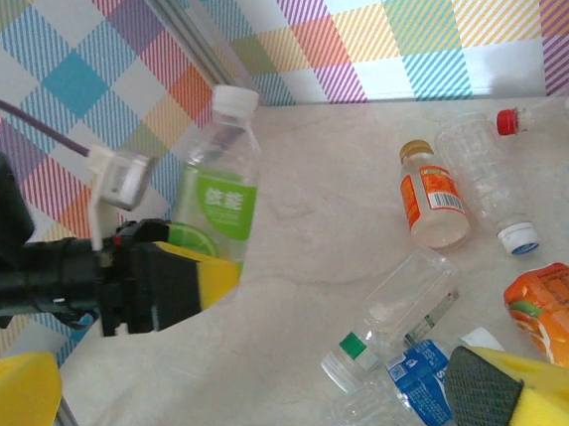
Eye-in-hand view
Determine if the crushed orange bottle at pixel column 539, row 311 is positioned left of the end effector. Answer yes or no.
no

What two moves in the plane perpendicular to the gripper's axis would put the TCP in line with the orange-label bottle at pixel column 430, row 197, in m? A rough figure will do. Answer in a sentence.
To line the gripper up with the orange-label bottle at pixel column 430, row 197 in its own frame, it should move 0.20 metres to the right and 0.09 metres down.

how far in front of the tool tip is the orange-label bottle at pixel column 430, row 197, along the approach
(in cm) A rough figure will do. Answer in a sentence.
To be level with the orange-label bottle at pixel column 430, row 197, the gripper must still advance 32 centimetres.

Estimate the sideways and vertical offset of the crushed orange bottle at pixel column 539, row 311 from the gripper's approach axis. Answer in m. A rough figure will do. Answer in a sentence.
The in-plane displacement from the gripper axis to the crushed orange bottle at pixel column 539, row 311 amounts to 0.23 metres to the right and 0.12 metres down.

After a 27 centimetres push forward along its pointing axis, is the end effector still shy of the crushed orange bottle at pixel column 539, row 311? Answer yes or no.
no

